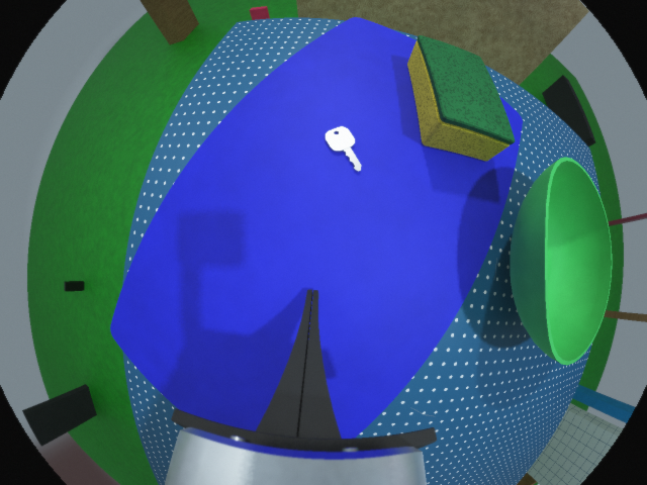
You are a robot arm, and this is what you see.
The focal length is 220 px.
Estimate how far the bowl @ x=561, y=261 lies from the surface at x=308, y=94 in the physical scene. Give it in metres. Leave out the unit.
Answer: 0.289
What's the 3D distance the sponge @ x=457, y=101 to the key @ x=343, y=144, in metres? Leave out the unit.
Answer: 0.089
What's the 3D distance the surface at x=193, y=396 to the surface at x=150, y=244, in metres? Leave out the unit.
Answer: 0.133
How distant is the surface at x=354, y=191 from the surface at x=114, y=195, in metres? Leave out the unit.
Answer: 1.838
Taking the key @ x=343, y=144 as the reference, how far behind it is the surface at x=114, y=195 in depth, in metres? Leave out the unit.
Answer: 0.927
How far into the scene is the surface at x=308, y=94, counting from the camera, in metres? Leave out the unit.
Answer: 0.152
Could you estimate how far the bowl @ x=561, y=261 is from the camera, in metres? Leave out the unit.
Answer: 0.126
